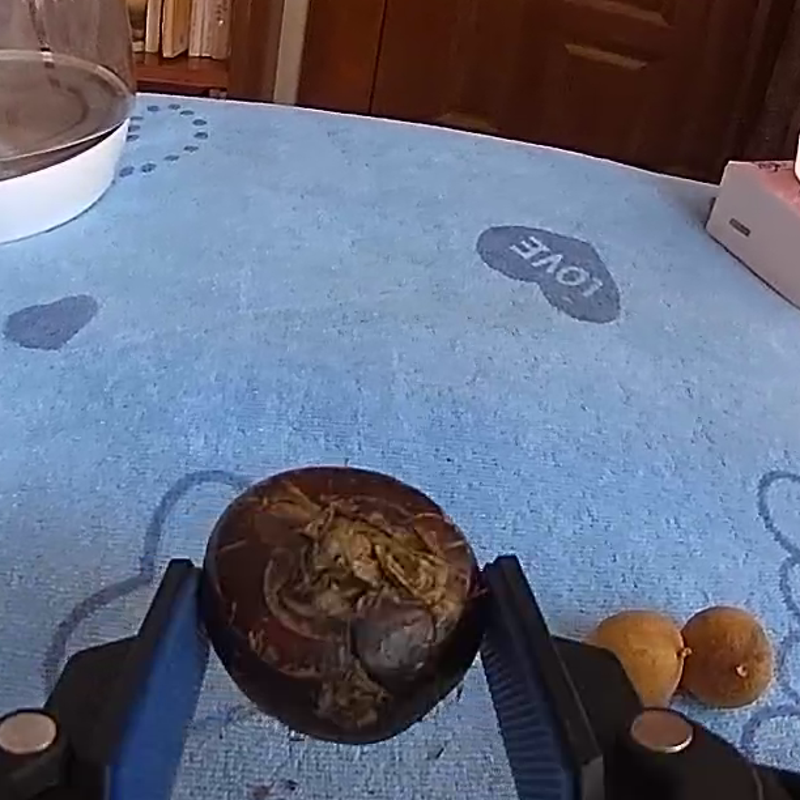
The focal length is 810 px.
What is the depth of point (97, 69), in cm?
31.2
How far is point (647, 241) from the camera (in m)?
0.39
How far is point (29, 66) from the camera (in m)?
0.28
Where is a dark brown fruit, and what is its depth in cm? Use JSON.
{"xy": [340, 616], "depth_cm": 10.4}
